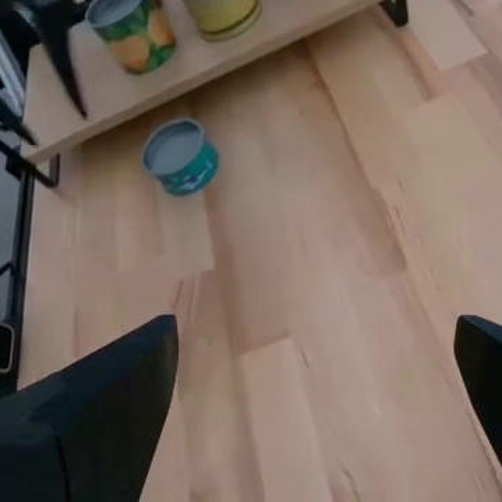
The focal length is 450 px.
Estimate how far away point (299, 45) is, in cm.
46.6
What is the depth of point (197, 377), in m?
0.33
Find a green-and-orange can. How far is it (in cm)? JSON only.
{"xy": [131, 23], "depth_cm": 41.9}
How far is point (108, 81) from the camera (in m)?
0.47
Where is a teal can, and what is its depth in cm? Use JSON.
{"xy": [180, 158], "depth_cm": 40.4}
